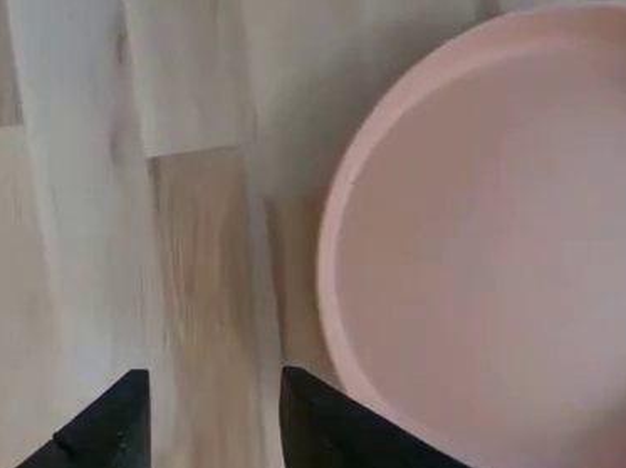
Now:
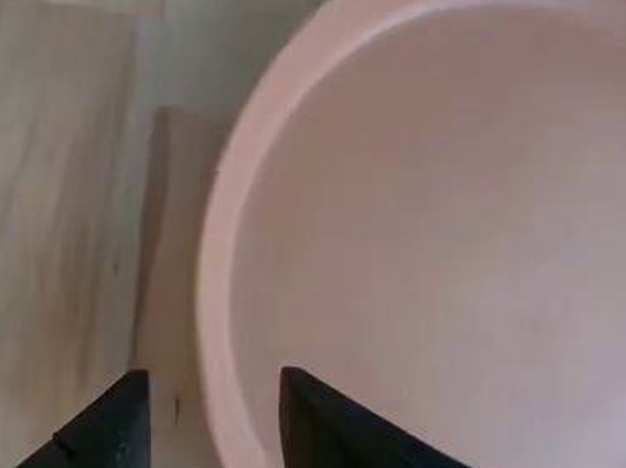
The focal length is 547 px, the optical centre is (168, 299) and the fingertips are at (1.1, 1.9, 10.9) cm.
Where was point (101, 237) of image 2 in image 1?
[250, 291]
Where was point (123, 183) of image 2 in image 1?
[256, 251]
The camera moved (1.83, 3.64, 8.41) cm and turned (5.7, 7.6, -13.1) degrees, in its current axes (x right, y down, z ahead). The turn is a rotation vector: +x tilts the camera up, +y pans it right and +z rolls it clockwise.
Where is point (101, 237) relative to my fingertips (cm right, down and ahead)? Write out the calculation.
In image 1: (250, 291)
Lens distortion: small
Without the rotation = (250, 291) rotated by (-5.7, -7.6, 13.1) degrees = (171, 355)
Parallax in y = 355 − 237 = 118 px
Pixels from centre = 355 − 299 = 56 px
Depth = (focal length × move down − pixels from centre × move ahead) ÷ parallax = (547 × 3.64 − 56 × 8.41) ÷ 118 = (1991.08 − 470.96) ÷ 118 = 1520.12 ÷ 118 = 12.9 cm
Right of the camera = (x − centre x) × depth ÷ focal length = (101 − 168) × 12.9 ÷ 547 = -1.6 cm
Down from the camera = (y − centre y) × depth ÷ focal length = (237 − 299) × 12.9 ÷ 547 = -1.5 cm
Offset = (right, down, depth) − fingertips = (-1.6, -1.5, 12.9) − (1.1, 1.9, 10.9) = (-2.7, -3.4, 2.0) cm
Between the fingers? no
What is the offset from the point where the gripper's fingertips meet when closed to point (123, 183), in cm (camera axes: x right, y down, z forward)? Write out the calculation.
In image 1: (256, 251)
Lens distortion: small
Without the rotation = (256, 251) rotated by (-5.7, -7.6, 13.1) degrees = (185, 318)
Parallax in y = 318 − 183 = 135 px
Pixels from centre = 318 − 299 = 19 px
Depth = (focal length × move down − pixels from centre × move ahead) ÷ parallax = (547 × 3.64 − 19 × 8.41) ÷ 135 = (1991.08 − 159.79) ÷ 135 = 1831.29 ÷ 135 = 13.6 cm
Right of the camera = (x − centre x) × depth ÷ focal length = (123 − 168) × 13.6 ÷ 547 = -1.1 cm
Down from the camera = (y − centre y) × depth ÷ focal length = (183 − 299) × 13.6 ÷ 547 = -2.9 cm
Offset = (right, down, depth) − fingertips = (-1.1, -2.9, 13.6) − (1.1, 1.9, 10.9) = (-2.2, -4.8, 2.7) cm
Between the fingers? no
